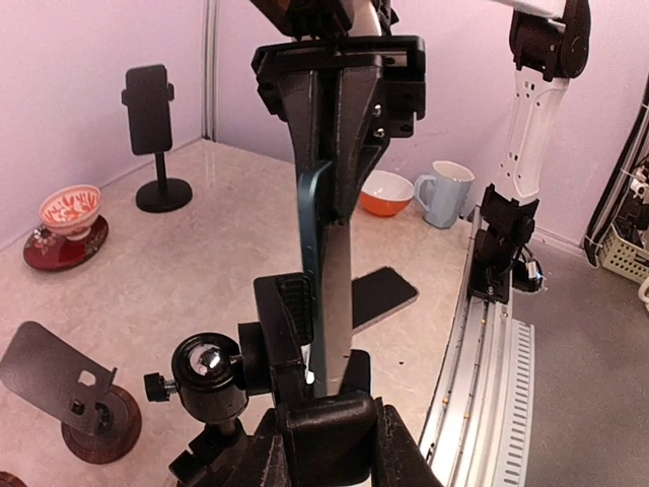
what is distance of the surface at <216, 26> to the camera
Estimated at 0.782 meters.

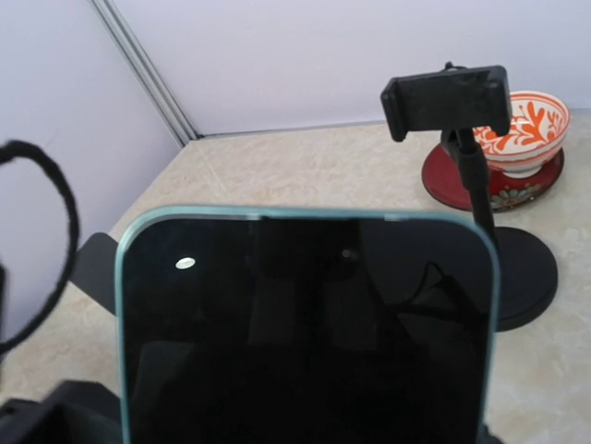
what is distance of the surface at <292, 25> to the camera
Estimated at 0.677 meters.

